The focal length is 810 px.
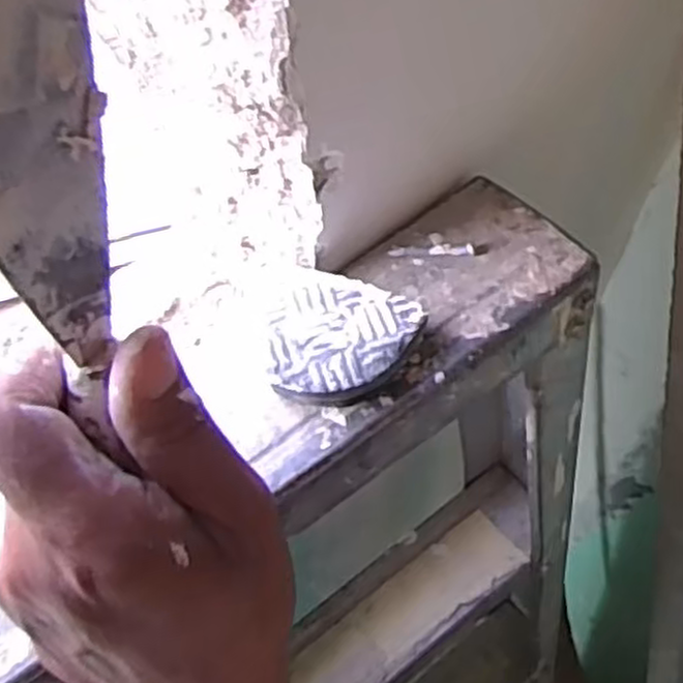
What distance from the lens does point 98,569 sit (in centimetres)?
20.9

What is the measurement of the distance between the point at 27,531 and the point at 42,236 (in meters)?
0.08

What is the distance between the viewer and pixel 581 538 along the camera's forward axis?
45.58 inches

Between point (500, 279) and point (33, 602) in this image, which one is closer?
point (33, 602)

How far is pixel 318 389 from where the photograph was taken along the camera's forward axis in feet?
1.00

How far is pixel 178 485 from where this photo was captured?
0.22 metres

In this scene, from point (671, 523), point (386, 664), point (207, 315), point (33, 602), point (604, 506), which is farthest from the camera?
point (604, 506)

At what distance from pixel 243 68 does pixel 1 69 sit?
0.389ft

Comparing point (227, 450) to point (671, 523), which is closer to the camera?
point (227, 450)

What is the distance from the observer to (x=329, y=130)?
0.931 feet

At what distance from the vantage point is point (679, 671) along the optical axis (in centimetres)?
94.5

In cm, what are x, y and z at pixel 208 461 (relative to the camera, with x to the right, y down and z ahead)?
(-3.7, 3.3, 22.4)

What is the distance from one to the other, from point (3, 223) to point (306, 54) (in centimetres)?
11.5

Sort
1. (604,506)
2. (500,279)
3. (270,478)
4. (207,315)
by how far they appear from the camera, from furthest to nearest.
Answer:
(604,506)
(207,315)
(500,279)
(270,478)

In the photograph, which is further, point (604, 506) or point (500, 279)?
point (604, 506)

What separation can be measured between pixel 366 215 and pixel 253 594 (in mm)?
170

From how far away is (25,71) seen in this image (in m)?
0.16

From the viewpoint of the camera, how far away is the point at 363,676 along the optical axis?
1.797 feet

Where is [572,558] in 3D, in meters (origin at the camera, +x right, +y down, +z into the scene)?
(0.349, 0.327, 1.222)

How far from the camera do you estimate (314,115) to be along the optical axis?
27.2cm

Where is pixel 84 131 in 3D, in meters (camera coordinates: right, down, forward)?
(-0.058, -0.047, 0.181)

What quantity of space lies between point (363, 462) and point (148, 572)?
123 millimetres

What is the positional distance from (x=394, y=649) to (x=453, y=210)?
33.1cm
